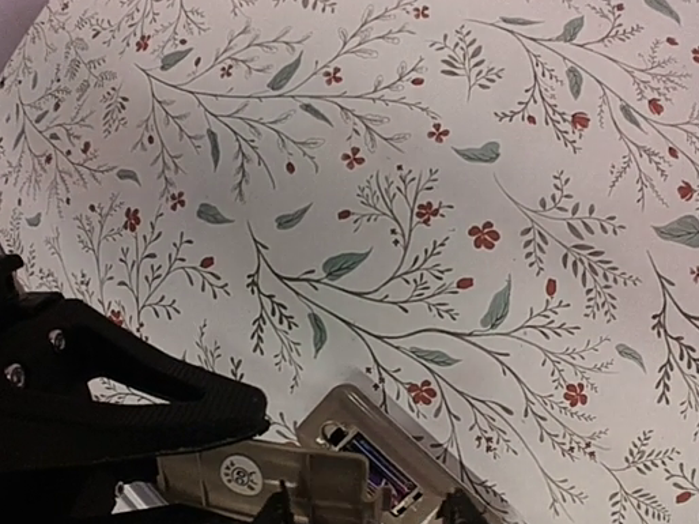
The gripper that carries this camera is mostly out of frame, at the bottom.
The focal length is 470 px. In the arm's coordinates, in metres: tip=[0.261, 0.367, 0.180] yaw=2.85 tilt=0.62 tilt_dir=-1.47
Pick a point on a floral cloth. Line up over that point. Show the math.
Floral cloth: pixel (475, 183)
Where the gripper would land: (367, 509)
Offset right in the image ≈ 0.024 m
Offset up in the image ≈ 0.123 m
Image right, in the arm's axes = (cos(yaw), sin(yaw)) = (cos(2.85), sin(2.85)) = (-0.958, 0.287)
Image up, in the arm's axes = (-sin(yaw), cos(yaw)) = (-0.287, -0.958)
Move = offset right × image right + offset up × image up = 0.024 × (-0.958, 0.287) + 0.123 × (-0.287, -0.958) = (-0.058, -0.111) m
Goal = tip + move = (0.261, 0.367) + (-0.058, -0.111) = (0.203, 0.256) m
Distance to move = √((-0.058)² + (-0.111)²) = 0.125 m
Lined up to begin with (within 0.02 m)? 0.125 ≥ 0.02, so no
